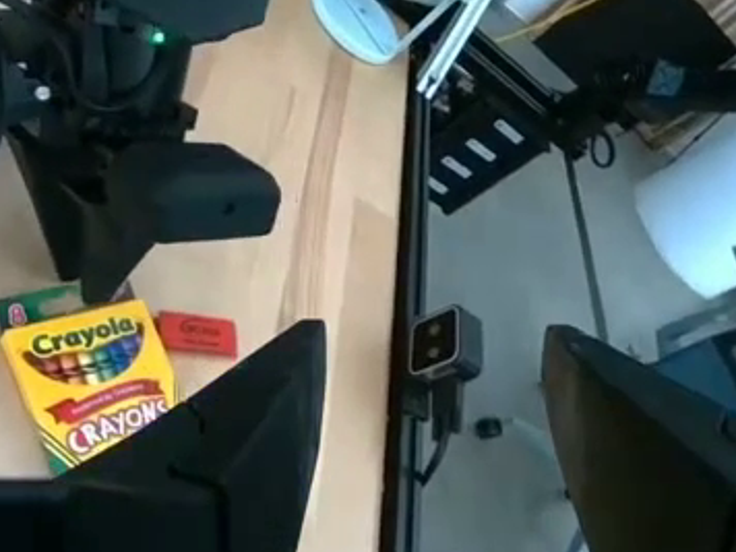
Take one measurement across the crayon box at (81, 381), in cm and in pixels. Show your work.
Physical span ≈ 7.0 cm
Edges: (25, 405), (162, 347)
Span in the image = √((162 - 25)² + (405 - 347)²) = 149 px
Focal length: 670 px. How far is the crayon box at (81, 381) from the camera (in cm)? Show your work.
Depth = focal length × physical span / span in the image = 670 × 7.0 / 149 = 31.5 cm
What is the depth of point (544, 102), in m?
0.863
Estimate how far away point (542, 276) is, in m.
2.591
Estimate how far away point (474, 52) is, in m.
0.797
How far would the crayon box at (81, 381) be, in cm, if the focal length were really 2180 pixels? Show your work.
Depth = focal length × physical span / span in the image = 2180 × 7.0 / 149 = 102.4 cm
